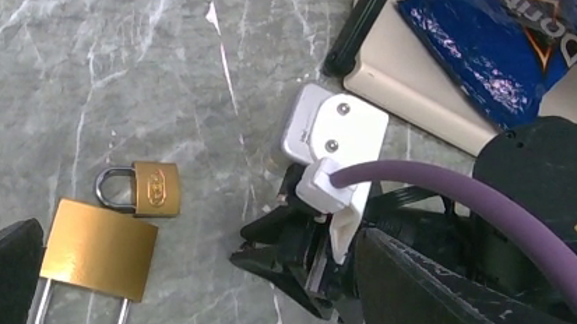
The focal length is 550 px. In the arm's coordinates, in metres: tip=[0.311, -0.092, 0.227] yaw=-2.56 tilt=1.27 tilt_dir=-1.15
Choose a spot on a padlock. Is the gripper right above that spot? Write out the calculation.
Padlock: at (154, 179)
Where the gripper would land: (52, 309)
Gap right in the picture: about 0.055 m
Gap up in the picture: about 0.089 m
Picture right, in the arm's axes = (cos(yaw), sin(yaw)) = (cos(-2.56), sin(-2.56)) = (-0.836, -0.549)
Picture up, in the arm's axes = (-sin(yaw), cos(yaw)) = (0.549, -0.836)
Move = gap right * picture right + gap up * picture up = 0.055 * (-0.836, -0.549) + 0.089 * (0.549, -0.836) = (0.003, -0.105) m
Goal = tip + move = (0.311, -0.092) + (0.003, -0.105) = (0.314, -0.197) m
Distance to move = sqrt(0.003^2 + (-0.105)^2) = 0.105 m
Lined up (within 0.02 m)? 0.105 >= 0.02, so no
